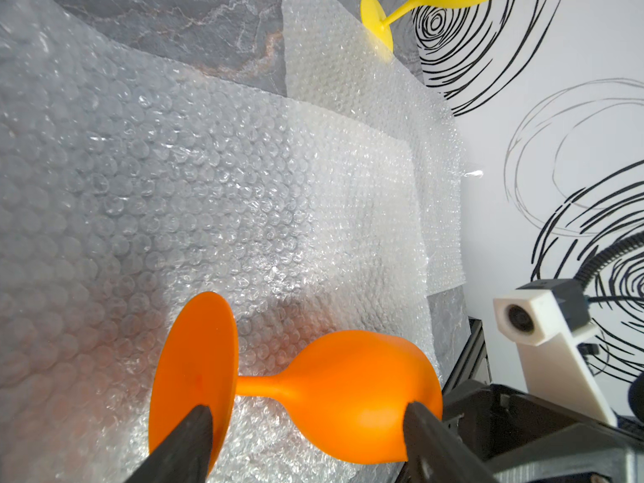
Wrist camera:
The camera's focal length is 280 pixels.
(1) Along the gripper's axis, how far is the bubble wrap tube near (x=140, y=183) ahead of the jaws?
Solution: ~7.7 cm
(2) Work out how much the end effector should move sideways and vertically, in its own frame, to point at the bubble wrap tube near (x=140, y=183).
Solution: left by 8.3 cm, then up by 5.3 cm
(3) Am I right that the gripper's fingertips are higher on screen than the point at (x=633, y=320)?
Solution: no
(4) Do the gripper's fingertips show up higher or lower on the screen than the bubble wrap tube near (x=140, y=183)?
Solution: lower
